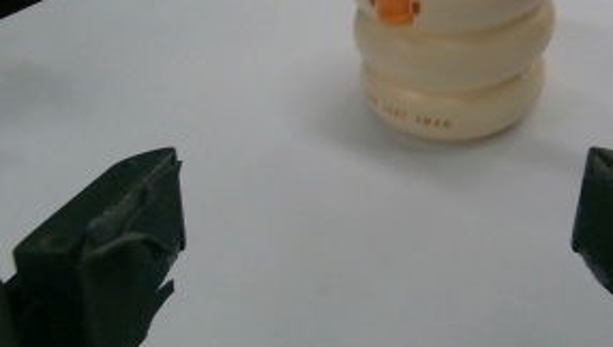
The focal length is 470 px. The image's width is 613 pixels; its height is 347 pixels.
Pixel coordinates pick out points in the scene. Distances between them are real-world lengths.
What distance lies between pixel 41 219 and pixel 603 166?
0.901 feet

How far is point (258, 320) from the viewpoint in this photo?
7.84 inches

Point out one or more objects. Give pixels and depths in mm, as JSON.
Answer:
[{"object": "cup", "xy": [455, 16], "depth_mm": 189}]

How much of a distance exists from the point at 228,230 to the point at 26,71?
284mm

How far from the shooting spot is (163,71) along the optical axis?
0.361 metres

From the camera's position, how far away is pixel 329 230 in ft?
0.735

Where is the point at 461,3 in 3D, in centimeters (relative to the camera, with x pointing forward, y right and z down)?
(18.6, 6.4, -7.1)

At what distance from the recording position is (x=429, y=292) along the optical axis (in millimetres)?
192

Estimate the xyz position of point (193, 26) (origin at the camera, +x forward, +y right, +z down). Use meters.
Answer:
(0.408, -0.098, -0.129)

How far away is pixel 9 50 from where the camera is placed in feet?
1.452

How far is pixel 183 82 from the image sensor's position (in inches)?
13.61

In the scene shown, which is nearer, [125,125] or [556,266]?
[556,266]

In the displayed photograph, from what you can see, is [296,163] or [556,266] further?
[296,163]

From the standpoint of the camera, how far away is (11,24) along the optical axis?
48.6 cm

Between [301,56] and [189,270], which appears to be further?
[301,56]

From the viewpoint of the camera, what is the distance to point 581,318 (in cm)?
17.1

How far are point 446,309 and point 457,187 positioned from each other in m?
0.065

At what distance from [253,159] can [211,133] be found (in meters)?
0.042
